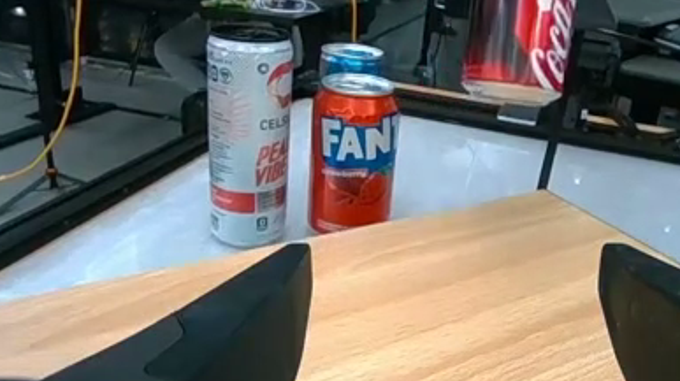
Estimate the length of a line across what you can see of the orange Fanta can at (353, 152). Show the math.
Real size ~ 5.9 cm
Edge pixels: (313, 151), (394, 154)
Size in the image = sqrt((394 - 313)**2 + (154 - 151)**2) = 81 px
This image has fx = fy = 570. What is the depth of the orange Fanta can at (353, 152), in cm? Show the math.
Depth = focal length * real size / size in the image = 570 * 5.9 / 81 = 41.5 cm
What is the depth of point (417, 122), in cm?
76.5
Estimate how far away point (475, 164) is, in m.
0.647
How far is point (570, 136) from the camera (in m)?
0.743
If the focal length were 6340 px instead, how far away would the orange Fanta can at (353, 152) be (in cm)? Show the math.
Depth = focal length * real size / size in the image = 6340 * 5.9 / 81 = 461.8 cm
